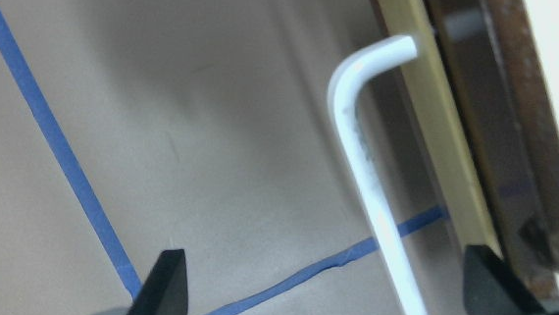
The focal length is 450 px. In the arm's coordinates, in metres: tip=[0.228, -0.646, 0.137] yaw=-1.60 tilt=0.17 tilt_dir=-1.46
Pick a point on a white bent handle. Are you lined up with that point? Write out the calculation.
White bent handle: at (362, 142)
Spot straight below the gripper: (272, 165)
Error right in the picture ≈ 0.009 m
Error up in the picture ≈ 0.044 m
Picture right, in the arm's axes = (cos(yaw), sin(yaw)) = (cos(-1.60), sin(-1.60)) = (-0.029, -1.000)
Picture up, in the arm's axes = (-sin(yaw), cos(yaw)) = (1.000, -0.029)
Move = error right × picture right + error up × picture up = 0.009 × (-0.029, -1.000) + 0.044 × (1.000, -0.029) = (0.044, -0.010) m
Target = tip + move = (0.228, -0.646) + (0.044, -0.010) = (0.272, -0.656) m
Length of the move = √(0.044² + (-0.010)²) = 0.045 m
Lined up (within 0.02 m)? 0.045 ≥ 0.02, so no
